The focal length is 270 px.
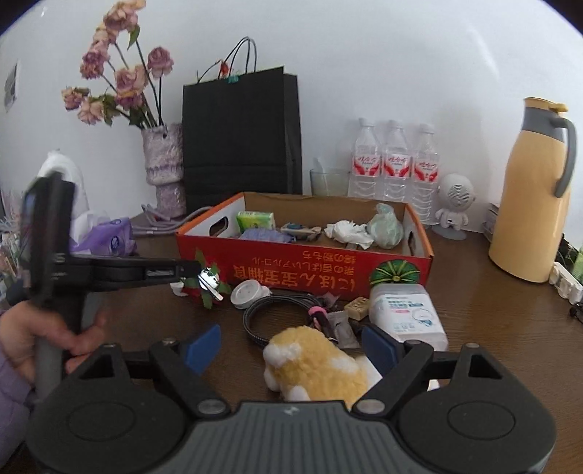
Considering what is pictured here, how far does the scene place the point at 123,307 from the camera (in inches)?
12.53

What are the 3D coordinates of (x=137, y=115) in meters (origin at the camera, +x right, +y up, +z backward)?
(-0.383, 0.364, -0.516)

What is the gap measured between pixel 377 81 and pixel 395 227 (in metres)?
0.33

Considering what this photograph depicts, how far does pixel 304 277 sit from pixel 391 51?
51.7cm

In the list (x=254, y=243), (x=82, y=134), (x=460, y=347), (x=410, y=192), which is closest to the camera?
(x=460, y=347)

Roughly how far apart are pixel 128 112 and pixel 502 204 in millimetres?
860

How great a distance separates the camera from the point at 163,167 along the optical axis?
0.57 m

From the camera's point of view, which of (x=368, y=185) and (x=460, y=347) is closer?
(x=460, y=347)

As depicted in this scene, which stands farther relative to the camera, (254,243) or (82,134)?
(82,134)

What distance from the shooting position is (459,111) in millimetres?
437

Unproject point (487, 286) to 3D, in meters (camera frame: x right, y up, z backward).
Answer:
(0.298, -0.037, -0.336)

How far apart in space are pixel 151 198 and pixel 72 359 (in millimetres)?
745

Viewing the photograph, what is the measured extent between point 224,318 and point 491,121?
25.67 inches

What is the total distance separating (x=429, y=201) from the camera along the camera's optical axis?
507mm

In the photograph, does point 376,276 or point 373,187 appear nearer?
point 376,276

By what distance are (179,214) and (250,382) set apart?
0.55 m

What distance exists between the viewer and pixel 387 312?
0.787 feet

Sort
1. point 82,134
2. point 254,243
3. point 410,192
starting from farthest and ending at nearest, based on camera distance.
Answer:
1. point 82,134
2. point 410,192
3. point 254,243

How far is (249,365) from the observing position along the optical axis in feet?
0.79

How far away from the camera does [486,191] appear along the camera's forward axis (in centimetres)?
49.3

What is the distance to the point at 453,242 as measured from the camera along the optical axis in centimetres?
47.8

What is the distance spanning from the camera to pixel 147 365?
0.08 meters

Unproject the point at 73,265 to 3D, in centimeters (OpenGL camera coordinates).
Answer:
(-14.4, -0.2, -13.4)
